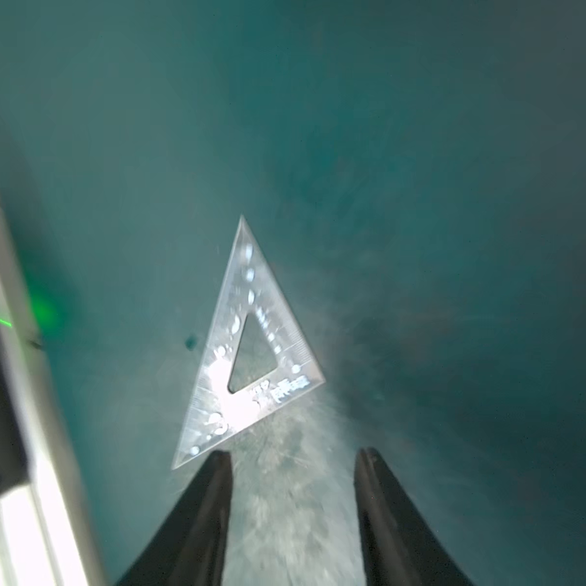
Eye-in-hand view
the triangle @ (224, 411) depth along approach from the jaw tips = 2.5 inches
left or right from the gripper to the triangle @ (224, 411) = left
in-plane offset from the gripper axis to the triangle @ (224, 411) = 1.2 inches left and 1.6 inches down
